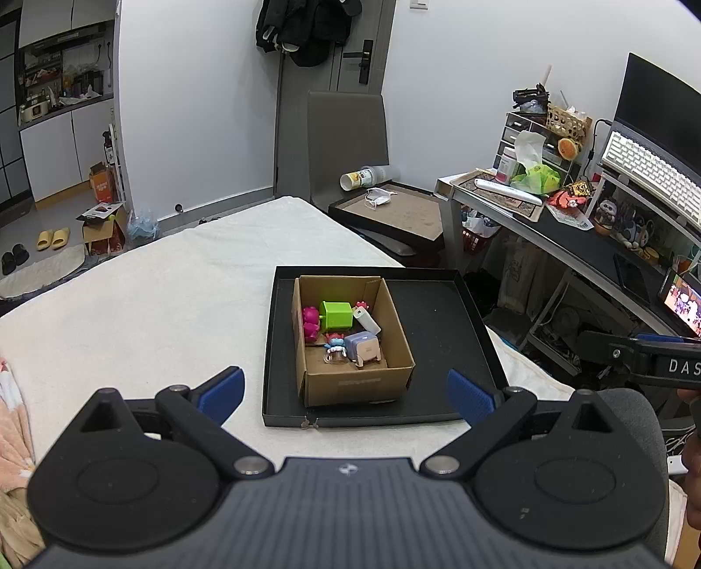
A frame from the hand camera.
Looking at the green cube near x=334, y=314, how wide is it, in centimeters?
5.8 centimeters.
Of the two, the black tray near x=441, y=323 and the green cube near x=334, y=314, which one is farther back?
The black tray.
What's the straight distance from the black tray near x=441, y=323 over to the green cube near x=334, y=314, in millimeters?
239 millimeters.
